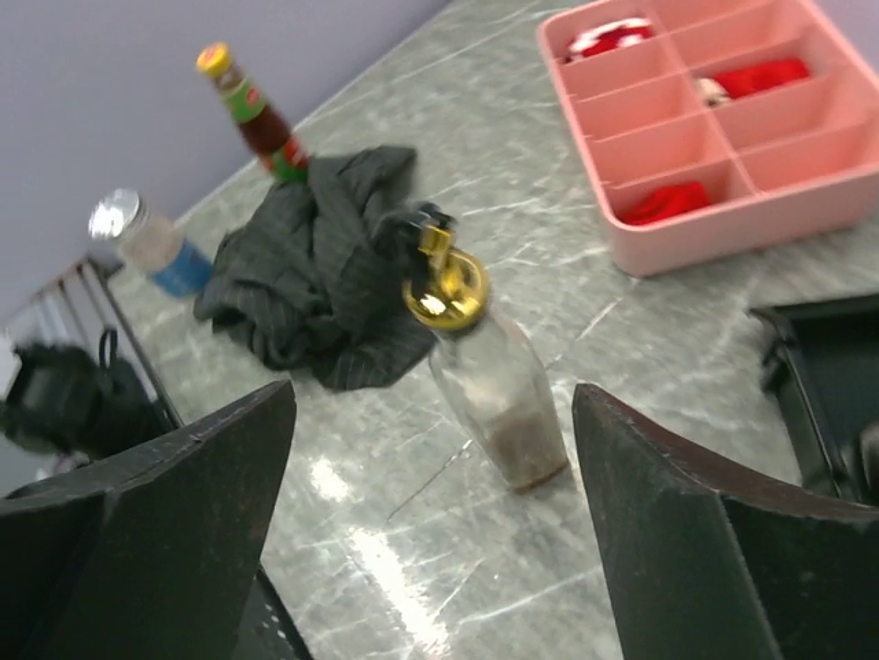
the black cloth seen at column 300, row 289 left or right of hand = Left
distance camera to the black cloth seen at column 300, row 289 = 478mm
